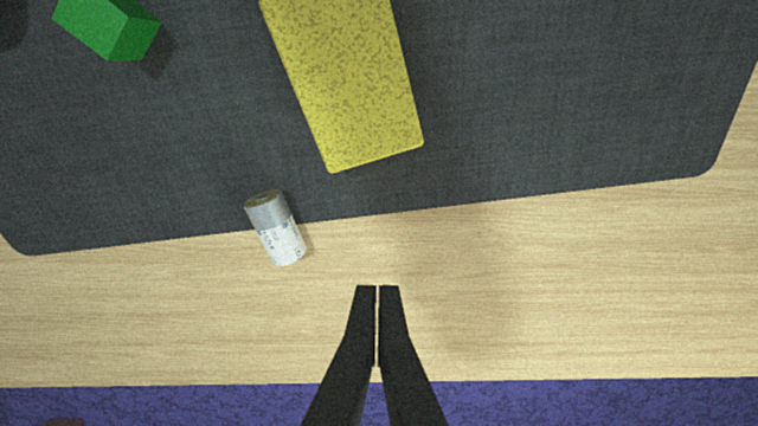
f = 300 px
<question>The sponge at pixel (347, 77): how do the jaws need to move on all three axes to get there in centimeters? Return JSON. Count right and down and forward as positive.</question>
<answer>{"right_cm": -2.0, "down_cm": -6.4, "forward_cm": 13.1}</answer>
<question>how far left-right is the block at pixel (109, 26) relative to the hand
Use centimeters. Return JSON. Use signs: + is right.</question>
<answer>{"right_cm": -16.4}</answer>
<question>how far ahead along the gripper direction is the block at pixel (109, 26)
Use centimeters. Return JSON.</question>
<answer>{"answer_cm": 13.5}</answer>
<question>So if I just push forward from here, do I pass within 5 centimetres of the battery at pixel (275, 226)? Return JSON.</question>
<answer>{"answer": false}</answer>
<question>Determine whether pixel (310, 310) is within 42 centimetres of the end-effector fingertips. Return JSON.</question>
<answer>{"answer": true}</answer>
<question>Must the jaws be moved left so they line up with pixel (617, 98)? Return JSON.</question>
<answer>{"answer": false}</answer>
